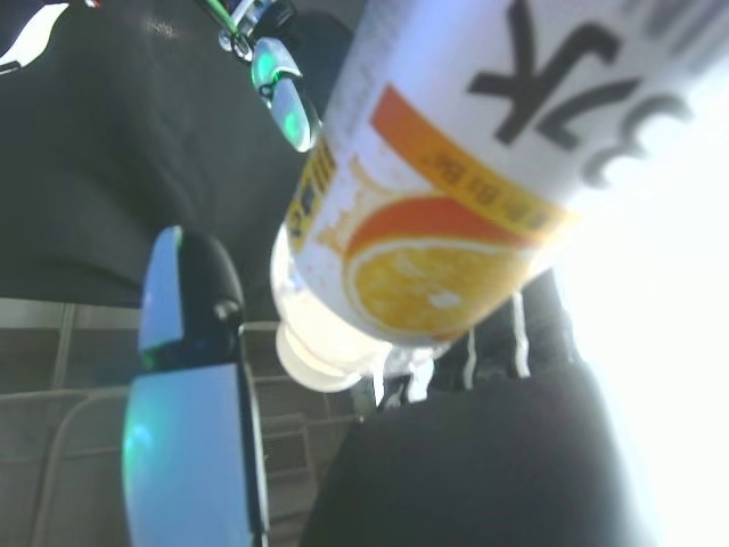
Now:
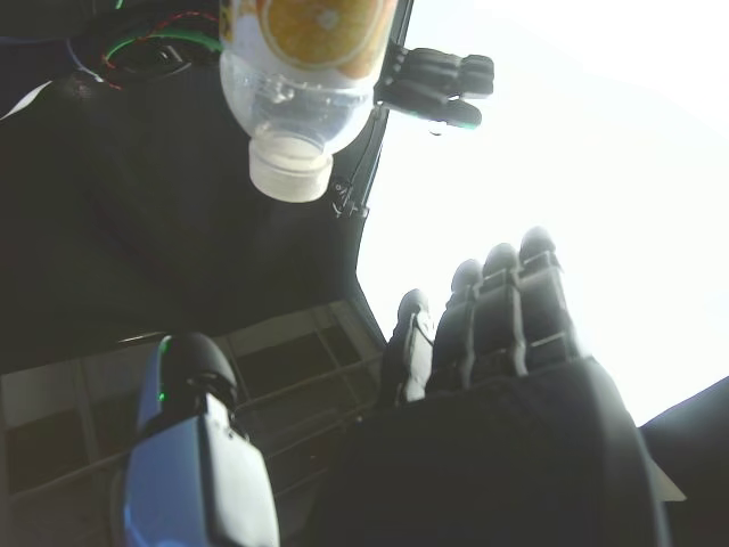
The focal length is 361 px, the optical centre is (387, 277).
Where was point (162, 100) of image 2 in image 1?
[232, 97]
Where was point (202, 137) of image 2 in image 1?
[259, 142]
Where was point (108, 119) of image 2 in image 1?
[173, 99]
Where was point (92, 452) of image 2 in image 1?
[57, 379]
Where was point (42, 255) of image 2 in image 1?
[65, 203]
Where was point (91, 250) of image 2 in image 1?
[115, 212]
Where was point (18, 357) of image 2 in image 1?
[11, 287]
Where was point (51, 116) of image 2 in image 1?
[117, 80]
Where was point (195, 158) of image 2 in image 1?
[245, 160]
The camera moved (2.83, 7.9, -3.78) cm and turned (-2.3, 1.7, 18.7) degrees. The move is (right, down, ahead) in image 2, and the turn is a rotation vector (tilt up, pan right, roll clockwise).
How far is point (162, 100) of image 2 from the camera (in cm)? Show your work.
Match in image 1: (232, 97)
Lens distortion: too large to triangulate
Depth by eye ~ 53.9 cm
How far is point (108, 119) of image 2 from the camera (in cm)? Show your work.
Match in image 1: (173, 99)
Lens distortion: too large to triangulate
Depth by eye ~ 52.5 cm
